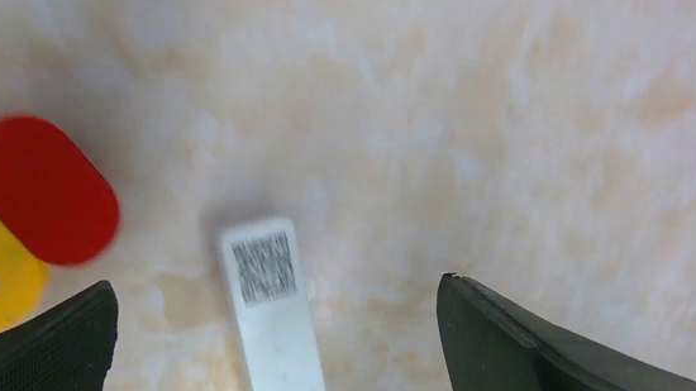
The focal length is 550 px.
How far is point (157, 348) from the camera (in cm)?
25.7
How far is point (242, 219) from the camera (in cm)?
26.3
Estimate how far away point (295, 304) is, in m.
0.25
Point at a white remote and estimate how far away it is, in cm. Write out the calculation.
Location: (258, 244)
Opposite edges: (250, 377), (319, 363)
Size in the image = sqrt((319 - 250)^2 + (377 - 363)^2) = 70 px
Physical size ≈ 3.4 cm
Depth = focal length * physical size / size in the image = 550 * 3.4 / 70 = 26.7 cm
